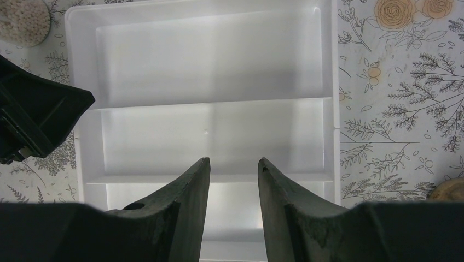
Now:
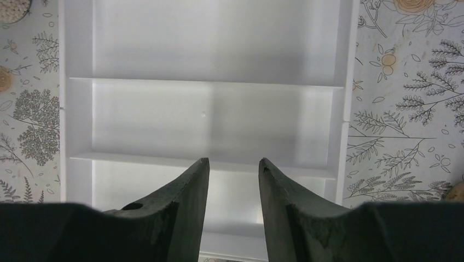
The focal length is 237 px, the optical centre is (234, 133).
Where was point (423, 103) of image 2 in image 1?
[406, 111]
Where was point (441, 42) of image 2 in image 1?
[420, 56]
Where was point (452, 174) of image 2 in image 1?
[435, 175]
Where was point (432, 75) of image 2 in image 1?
[414, 85]
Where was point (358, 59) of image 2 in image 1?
[346, 72]
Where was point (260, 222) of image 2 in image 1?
[260, 226]
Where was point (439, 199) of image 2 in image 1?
[424, 198]
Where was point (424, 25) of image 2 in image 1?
[405, 40]
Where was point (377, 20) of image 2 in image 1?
[362, 36]
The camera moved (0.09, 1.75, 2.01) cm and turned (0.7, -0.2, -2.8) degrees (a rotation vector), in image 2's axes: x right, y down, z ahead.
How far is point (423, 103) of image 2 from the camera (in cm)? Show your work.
Same point in image 1: (406, 111)
Lens distortion: small
Corrected for the turn = (406, 111) rotated by (-0.7, 0.2, 2.8) degrees = (408, 122)
Disparity in y = 122 - 103 = 19 px
Pixels from centre = 122 - 133 = -11 px
Depth = (focal length × move down - pixels from centre × move ahead) / disparity = (237 × 1.75 - (-11) × 2.01) / 19 = (414.75 - (-22.11)) / 19 = 436.86 / 19 = 23.0 cm
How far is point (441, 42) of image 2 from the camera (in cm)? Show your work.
Same point in image 1: (420, 56)
Lens distortion: small
Corrected for the turn = (420, 56) rotated by (-0.7, 0.2, 2.8) degrees = (424, 68)
Disparity in y = 68 - 42 = 26 px
Pixels from centre = 68 - 133 = -65 px
Depth = (focal length × move down - pixels from centre × move ahead) / disparity = (237 × 1.75 - (-65) × 2.01) / 26 = (414.75 - (-130.65)) / 26 = 545.4 / 26 = 21.0 cm
